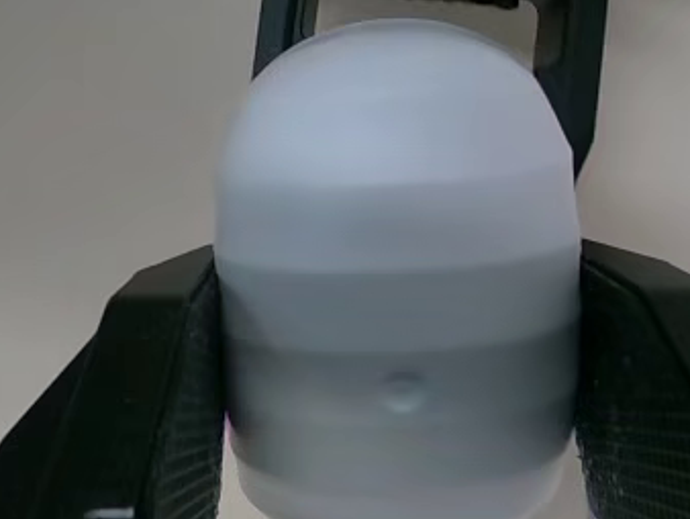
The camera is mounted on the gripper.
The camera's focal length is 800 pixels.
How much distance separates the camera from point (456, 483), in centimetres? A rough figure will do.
9

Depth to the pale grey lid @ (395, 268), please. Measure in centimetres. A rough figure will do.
8

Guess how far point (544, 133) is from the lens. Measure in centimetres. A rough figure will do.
9

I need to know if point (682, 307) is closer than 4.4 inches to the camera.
yes

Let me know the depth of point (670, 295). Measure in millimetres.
75

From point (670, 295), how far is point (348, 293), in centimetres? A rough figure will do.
3

